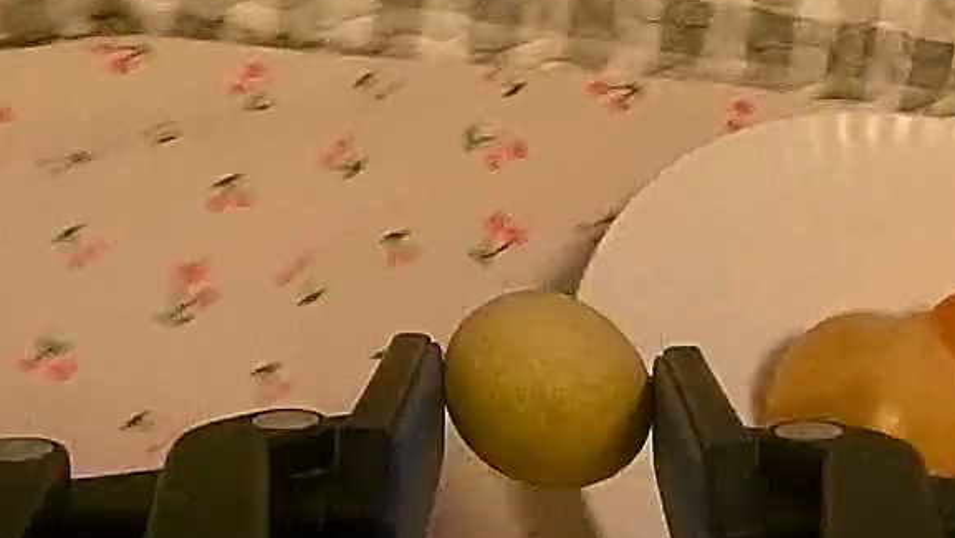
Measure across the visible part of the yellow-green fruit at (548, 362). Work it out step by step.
Actual size ≈ 2.5 cm
Edges: (548, 290), (548, 490)
Size in the image = 490 − 290 = 200 px
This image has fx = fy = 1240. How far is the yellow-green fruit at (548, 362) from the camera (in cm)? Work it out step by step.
Distance = focal length × actual size / size in the image = 1240 × 2.5 / 200 = 15.5 cm
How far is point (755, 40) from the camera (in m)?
0.390
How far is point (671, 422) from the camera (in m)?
0.131
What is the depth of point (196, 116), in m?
0.341
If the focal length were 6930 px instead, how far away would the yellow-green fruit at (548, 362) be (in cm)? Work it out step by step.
Distance = focal length × actual size / size in the image = 6930 × 2.5 / 200 = 86.6 cm
